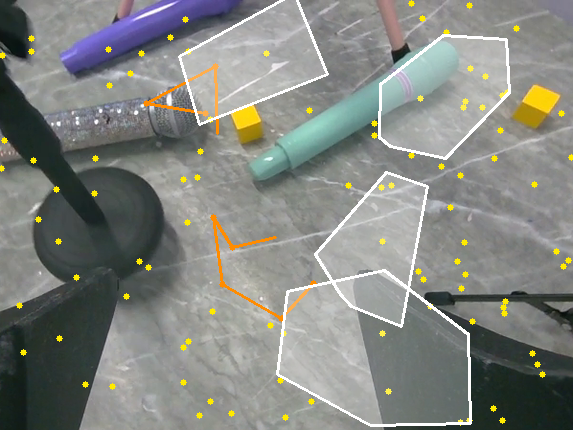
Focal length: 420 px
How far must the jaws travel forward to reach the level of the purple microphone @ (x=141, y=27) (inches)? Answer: 16.1 inches
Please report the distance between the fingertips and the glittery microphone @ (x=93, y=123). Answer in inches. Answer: 13.0 inches
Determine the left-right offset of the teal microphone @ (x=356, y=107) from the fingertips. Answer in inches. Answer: 4.3 inches right
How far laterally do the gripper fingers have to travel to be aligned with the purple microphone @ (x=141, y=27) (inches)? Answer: 4.8 inches left
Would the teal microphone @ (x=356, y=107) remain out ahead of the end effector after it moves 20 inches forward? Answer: No
